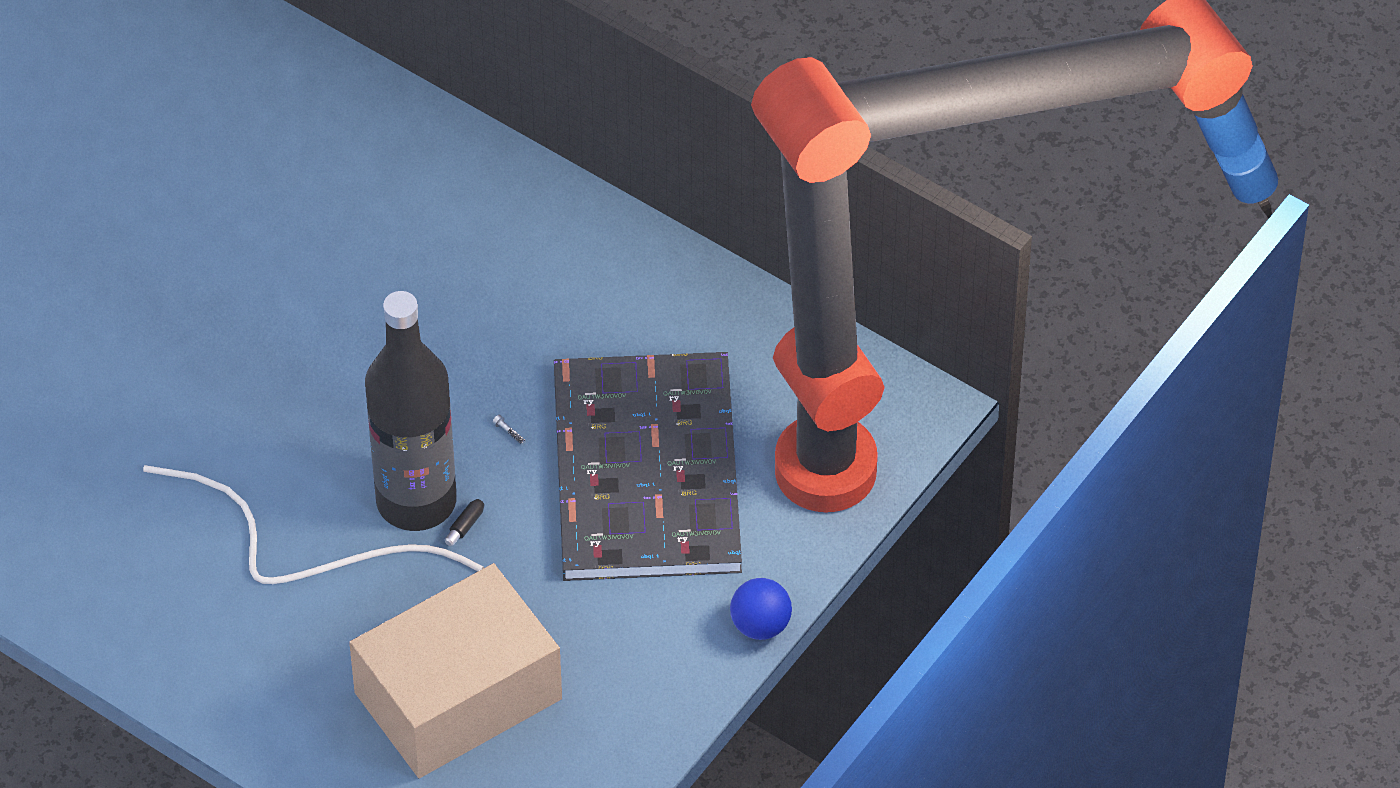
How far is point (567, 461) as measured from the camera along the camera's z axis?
4930 mm

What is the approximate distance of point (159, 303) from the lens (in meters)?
5.064

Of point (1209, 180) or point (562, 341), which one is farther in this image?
point (1209, 180)

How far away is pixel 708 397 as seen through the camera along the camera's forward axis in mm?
4973

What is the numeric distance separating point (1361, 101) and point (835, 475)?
1.578 metres

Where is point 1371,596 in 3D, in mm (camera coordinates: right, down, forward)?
(748, 225, 5848)

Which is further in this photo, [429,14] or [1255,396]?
[429,14]

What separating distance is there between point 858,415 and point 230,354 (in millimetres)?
633

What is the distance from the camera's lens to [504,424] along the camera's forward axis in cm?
496.7

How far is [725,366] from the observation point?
4.994m

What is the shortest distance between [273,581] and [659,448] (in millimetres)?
384

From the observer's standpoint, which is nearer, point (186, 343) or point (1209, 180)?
point (186, 343)

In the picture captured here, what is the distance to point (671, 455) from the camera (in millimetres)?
4933

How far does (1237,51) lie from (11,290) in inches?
48.03

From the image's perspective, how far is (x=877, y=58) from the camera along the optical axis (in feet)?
20.696

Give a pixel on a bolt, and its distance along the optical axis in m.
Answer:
(508, 429), 4.964 m

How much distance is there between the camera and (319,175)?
5.156m

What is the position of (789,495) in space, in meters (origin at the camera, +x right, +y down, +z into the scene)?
(0.084, 0.095, 4.916)

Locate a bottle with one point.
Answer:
(410, 424)
